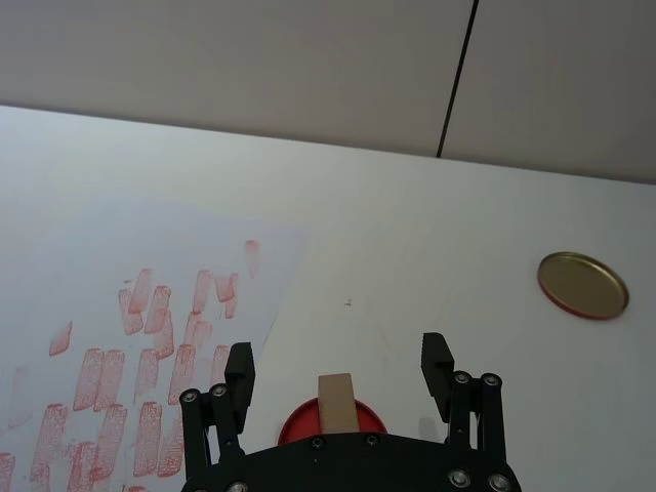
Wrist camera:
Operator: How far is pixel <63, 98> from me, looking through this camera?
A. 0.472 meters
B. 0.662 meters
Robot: A
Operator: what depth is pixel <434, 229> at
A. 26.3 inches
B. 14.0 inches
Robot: B
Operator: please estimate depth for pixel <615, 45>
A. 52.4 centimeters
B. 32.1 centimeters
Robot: B
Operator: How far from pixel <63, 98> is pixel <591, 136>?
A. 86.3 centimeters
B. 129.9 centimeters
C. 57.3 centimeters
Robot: C
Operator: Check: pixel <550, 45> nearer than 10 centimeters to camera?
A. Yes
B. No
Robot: B
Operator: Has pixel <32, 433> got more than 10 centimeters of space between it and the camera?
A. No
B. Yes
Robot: B
